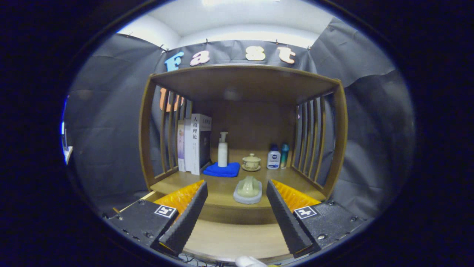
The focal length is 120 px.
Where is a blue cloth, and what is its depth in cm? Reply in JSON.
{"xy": [214, 171], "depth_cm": 43.6}
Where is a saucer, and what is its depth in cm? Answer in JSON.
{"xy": [259, 167], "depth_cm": 51.9}
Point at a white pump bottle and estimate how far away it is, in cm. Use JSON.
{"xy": [223, 145], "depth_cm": 52.9}
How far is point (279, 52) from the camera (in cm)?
84.4
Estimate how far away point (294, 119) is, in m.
0.545
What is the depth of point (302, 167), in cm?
44.4
